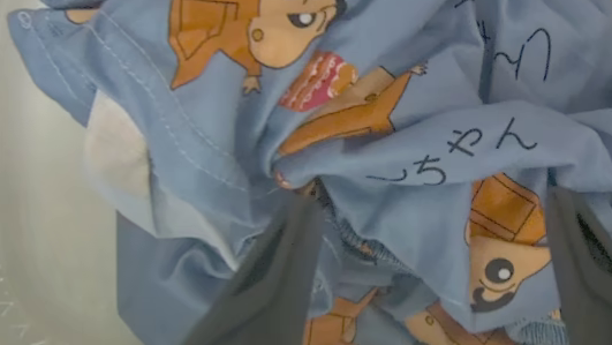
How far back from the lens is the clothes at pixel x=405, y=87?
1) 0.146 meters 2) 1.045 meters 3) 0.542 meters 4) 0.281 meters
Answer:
1
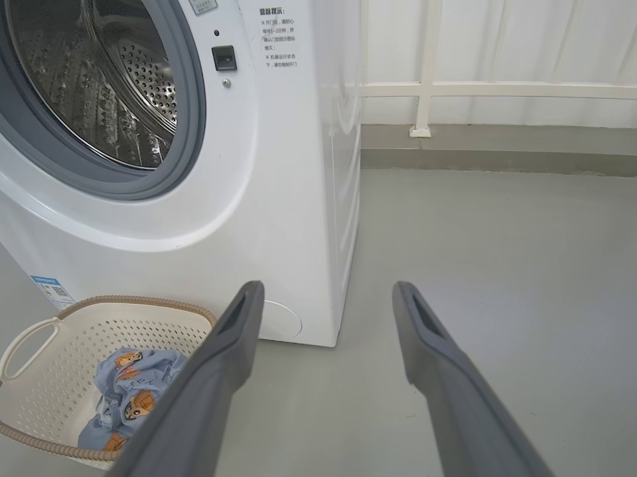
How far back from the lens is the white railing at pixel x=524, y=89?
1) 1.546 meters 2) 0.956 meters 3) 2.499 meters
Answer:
2
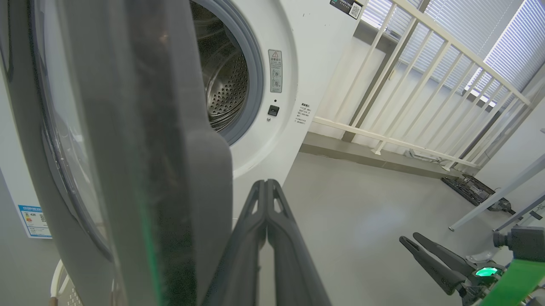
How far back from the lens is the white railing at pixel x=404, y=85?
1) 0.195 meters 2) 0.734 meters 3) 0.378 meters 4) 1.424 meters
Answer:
4
